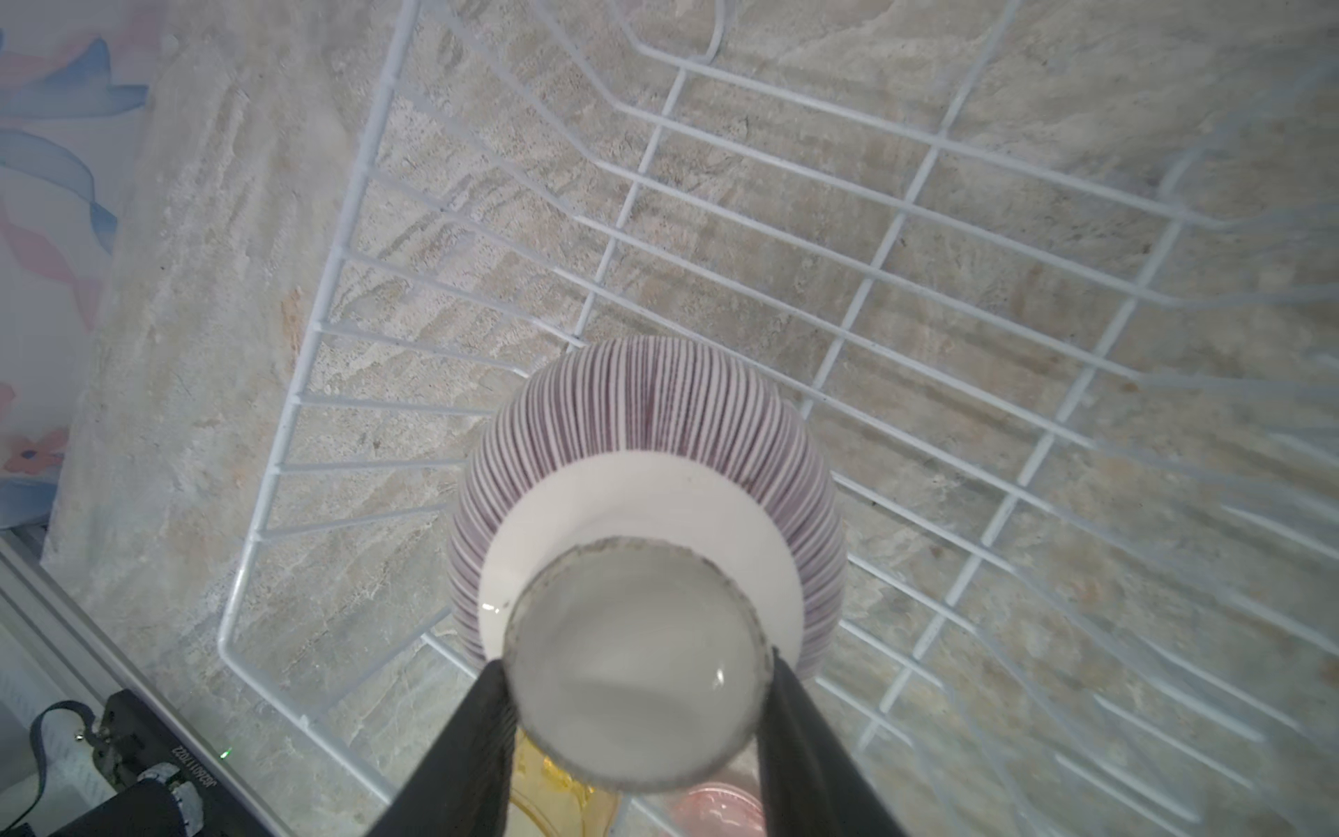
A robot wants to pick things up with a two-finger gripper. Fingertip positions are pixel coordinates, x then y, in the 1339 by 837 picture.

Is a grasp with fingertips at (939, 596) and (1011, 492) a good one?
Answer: No

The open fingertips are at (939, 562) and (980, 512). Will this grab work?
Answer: Yes

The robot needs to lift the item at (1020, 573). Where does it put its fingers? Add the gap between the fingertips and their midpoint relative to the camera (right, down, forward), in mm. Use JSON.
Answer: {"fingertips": [[942, 564], [977, 509]], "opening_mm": 26, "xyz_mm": [139, 47, 200]}

